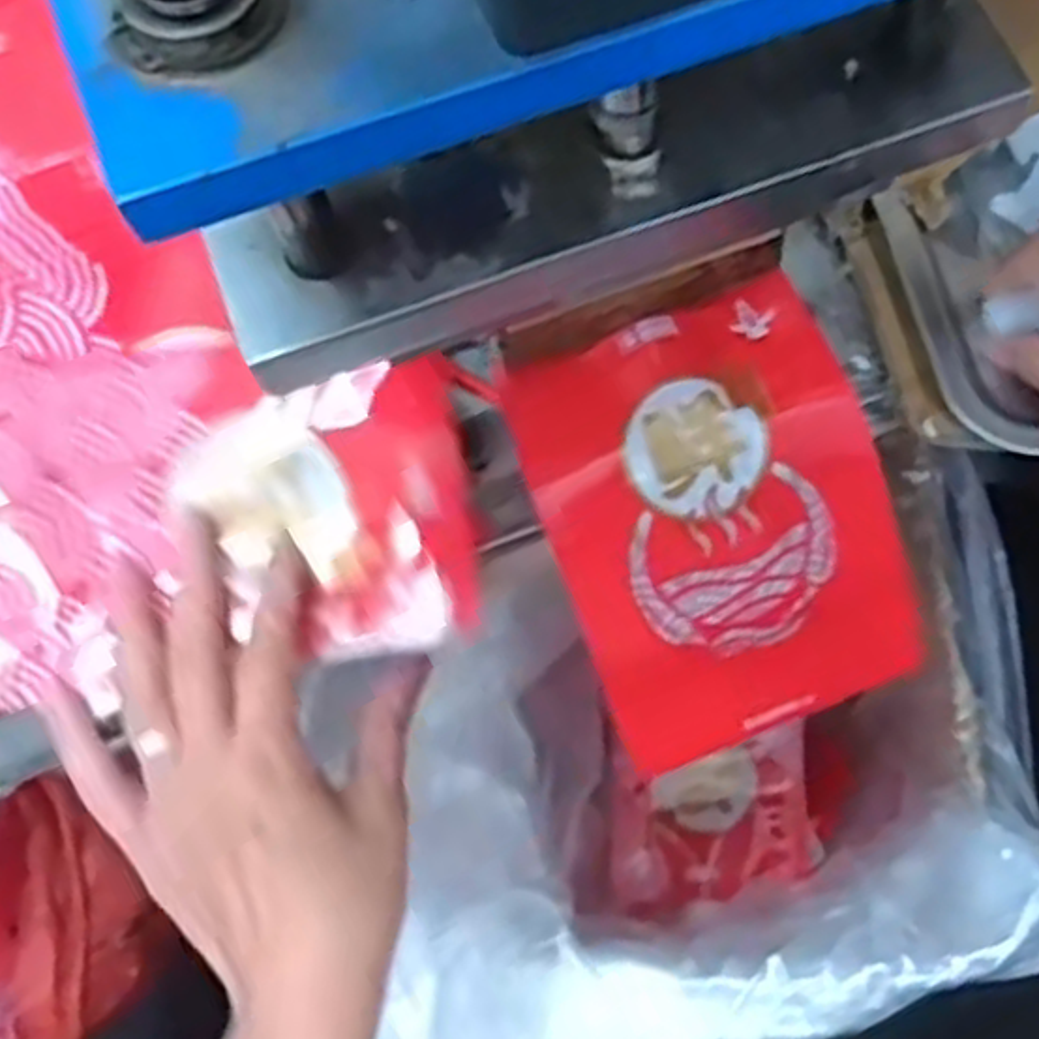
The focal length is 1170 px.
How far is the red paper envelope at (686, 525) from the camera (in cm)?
41.9
